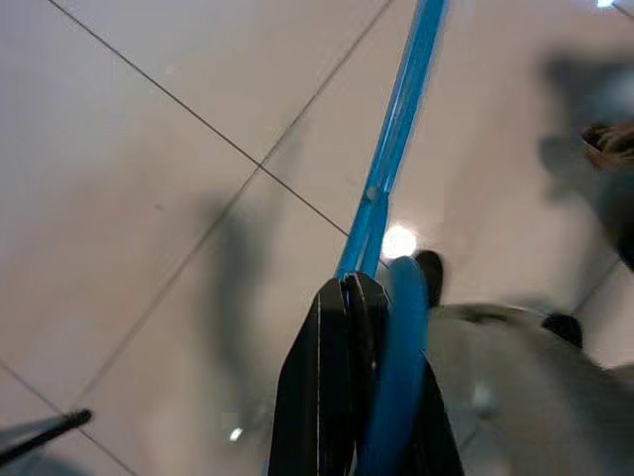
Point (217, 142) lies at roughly 65 cm from the camera.
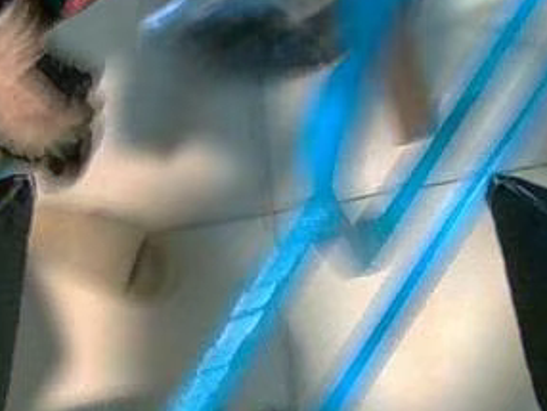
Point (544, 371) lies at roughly 10 cm from the camera.
